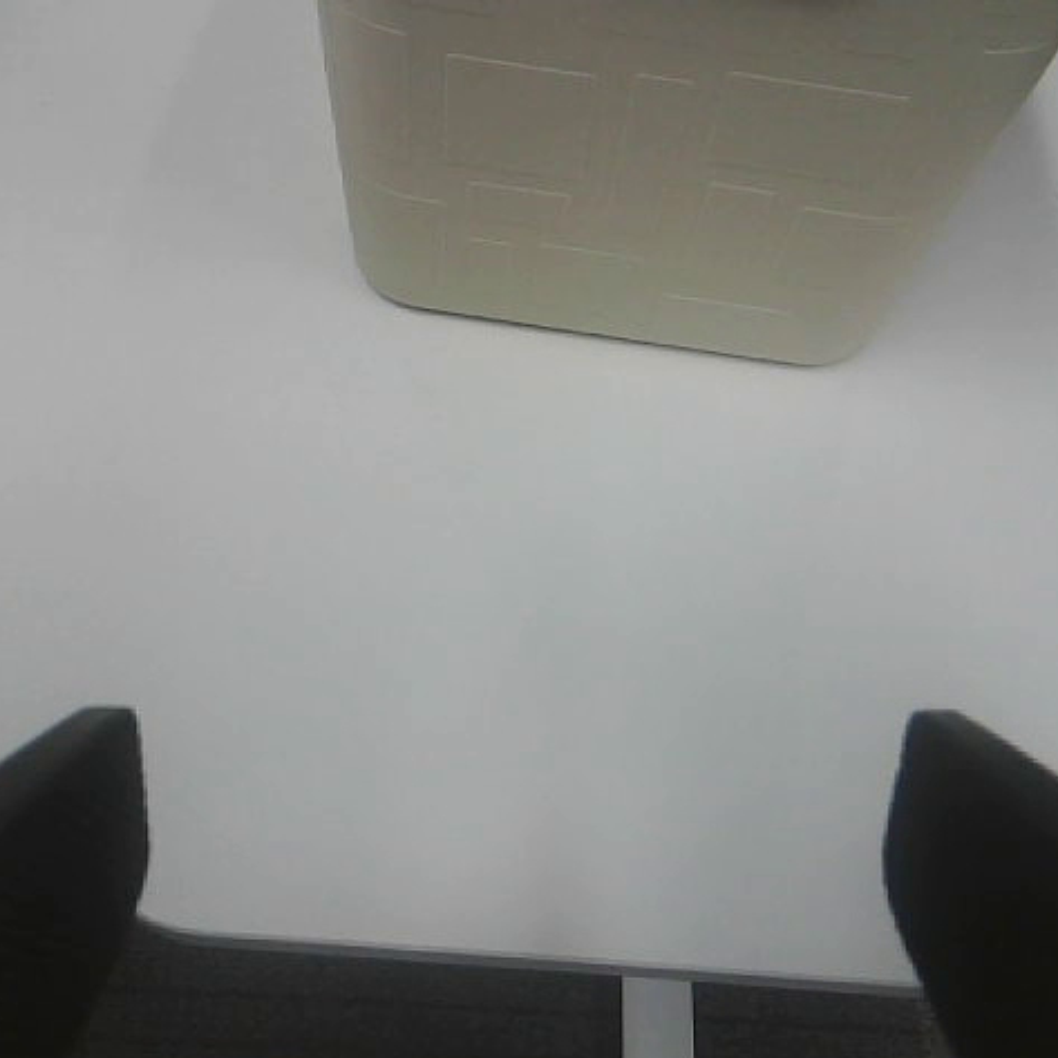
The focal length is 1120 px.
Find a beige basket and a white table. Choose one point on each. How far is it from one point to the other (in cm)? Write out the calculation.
Beige basket: at (676, 157), depth ≈ 36.7 cm
White table: at (475, 627), depth ≈ 38.8 cm
Difference in the image plane ≈ 17.0 cm
Depth difference = 38.8 - 36.7 = 2.1 cm
Distance = √(difference in the image plane² + depth difference²) = √(17.0² + 2.1²) = 17.1 cm
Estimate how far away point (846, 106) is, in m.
0.341
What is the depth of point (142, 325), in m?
0.448
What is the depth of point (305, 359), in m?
0.446
